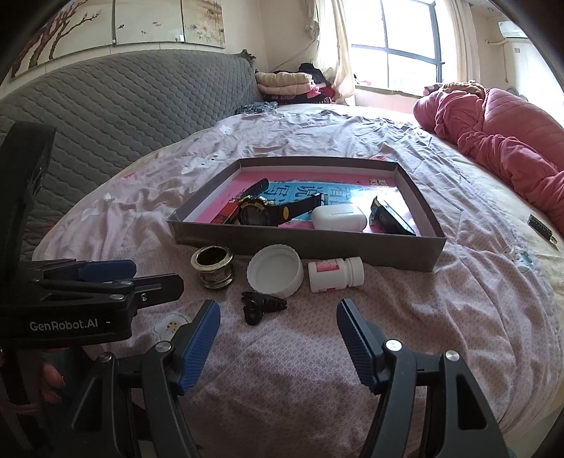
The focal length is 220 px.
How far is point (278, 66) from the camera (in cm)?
207.2
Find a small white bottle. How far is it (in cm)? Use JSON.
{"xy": [333, 274], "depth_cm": 17.3}
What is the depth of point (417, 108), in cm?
78.0
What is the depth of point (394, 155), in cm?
43.7
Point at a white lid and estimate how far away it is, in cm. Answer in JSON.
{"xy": [275, 271], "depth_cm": 19.0}
